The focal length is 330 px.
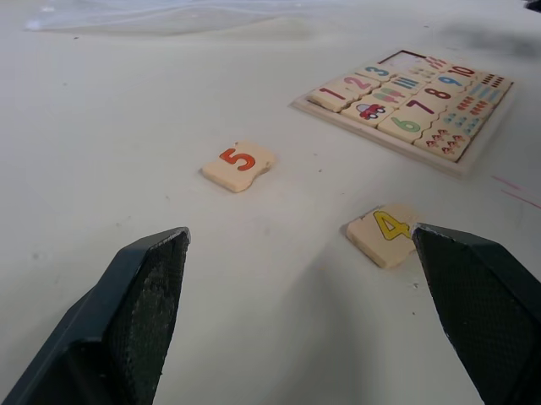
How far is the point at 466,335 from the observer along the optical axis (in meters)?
0.076

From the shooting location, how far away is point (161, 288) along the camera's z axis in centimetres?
7.8

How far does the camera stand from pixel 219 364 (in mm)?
106

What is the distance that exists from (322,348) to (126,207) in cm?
10.7

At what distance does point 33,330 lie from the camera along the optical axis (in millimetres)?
110

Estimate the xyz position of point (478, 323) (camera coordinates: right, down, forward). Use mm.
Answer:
(45, 26, 72)

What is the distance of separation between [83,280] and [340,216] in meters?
0.114

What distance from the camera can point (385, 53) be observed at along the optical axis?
35.7cm

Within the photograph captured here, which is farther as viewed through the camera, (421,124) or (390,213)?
(421,124)

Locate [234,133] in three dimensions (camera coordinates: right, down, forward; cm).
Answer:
(-2.3, -4.4, 21.2)

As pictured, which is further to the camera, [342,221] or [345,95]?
[345,95]

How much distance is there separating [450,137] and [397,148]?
4.2 cm

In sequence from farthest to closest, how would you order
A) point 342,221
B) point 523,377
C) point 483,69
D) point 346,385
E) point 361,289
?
point 483,69, point 342,221, point 361,289, point 346,385, point 523,377

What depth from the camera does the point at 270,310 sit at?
0.403 feet

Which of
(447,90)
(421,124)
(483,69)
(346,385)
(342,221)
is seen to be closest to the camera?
(346,385)

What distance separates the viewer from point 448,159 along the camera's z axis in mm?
205

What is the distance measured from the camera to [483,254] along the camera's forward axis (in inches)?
2.87

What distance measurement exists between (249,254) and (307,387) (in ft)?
0.184

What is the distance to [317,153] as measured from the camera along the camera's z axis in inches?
8.05

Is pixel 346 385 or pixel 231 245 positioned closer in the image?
pixel 346 385

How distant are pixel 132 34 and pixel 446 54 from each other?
0.342 meters

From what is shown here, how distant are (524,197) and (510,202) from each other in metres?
0.013

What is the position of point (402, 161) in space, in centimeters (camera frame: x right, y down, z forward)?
(8.1, -2.6, 20.4)
